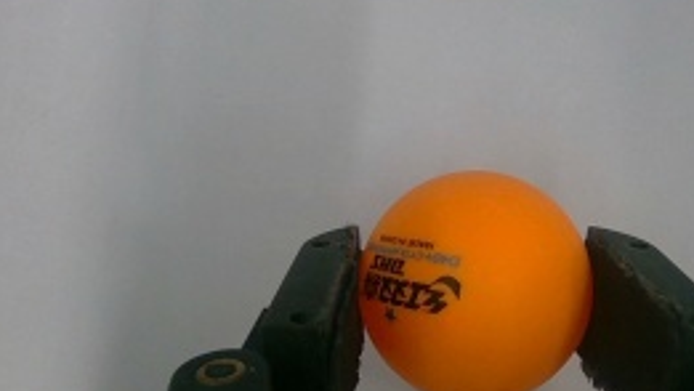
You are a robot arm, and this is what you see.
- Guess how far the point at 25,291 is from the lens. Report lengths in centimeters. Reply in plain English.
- Approximately 16.5 centimeters.
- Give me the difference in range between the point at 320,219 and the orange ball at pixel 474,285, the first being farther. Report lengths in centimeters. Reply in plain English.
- The point at 320,219 sits 7.9 centimeters further back.
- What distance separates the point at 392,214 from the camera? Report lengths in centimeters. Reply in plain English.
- Roughly 8.4 centimeters.
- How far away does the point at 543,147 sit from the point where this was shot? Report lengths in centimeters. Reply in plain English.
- Looks like 14.2 centimeters.
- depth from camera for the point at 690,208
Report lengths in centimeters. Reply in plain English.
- The point at 690,208 sits about 13.1 centimeters away.
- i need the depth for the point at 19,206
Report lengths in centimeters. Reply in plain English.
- The depth is 17.0 centimeters.
